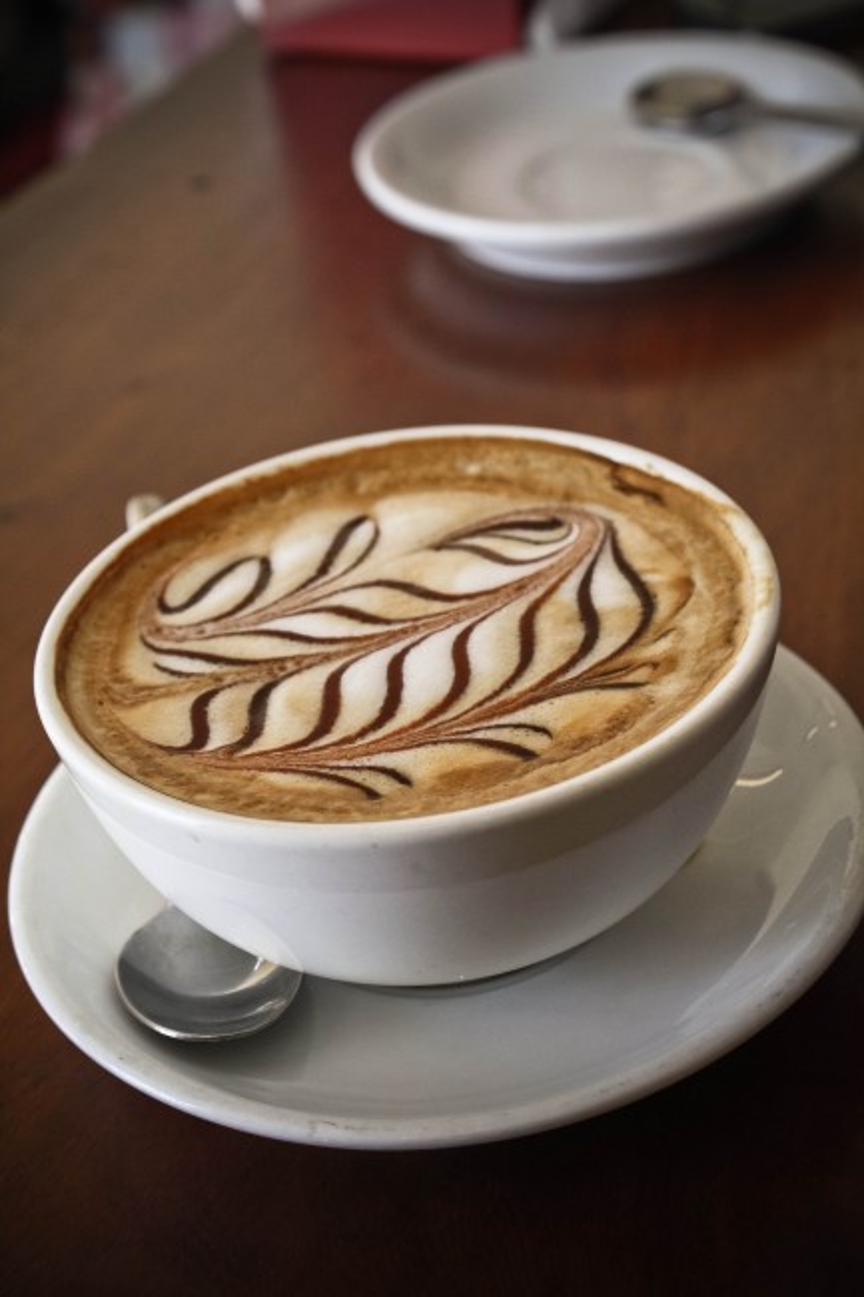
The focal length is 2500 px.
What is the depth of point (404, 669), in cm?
41.2
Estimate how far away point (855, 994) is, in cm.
40.4
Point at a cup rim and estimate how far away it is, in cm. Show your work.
Location: (447, 819)
Opposite edges: (40, 717), (777, 597)
Size in pixels = sqrt((777 - 40)^2 + (717 - 597)^2) = 747 px
True size: about 11.4 cm
Distance = focal length * true size / size in pixels = 2500 * 11.4 / 747 = 38.2 cm
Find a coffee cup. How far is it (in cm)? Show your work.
Location: (414, 695)
Opposite edges: (54, 743), (773, 641)
Size in pixels = sqrt((773 - 54)^2 + (743 - 641)^2) = 726 px
True size: about 11.7 cm
Distance = focal length * true size / size in pixels = 2500 * 11.7 / 726 = 40.3 cm
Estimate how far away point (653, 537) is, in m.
0.43
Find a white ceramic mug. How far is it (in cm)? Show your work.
Location: (455, 853)
Opposite edges: (138, 864), (737, 769)
Size in pixels = sqrt((737 - 138)^2 + (864 - 769)^2) = 606 px
True size: about 9.1 cm
Distance = focal length * true size / size in pixels = 2500 * 9.1 / 606 = 37.5 cm
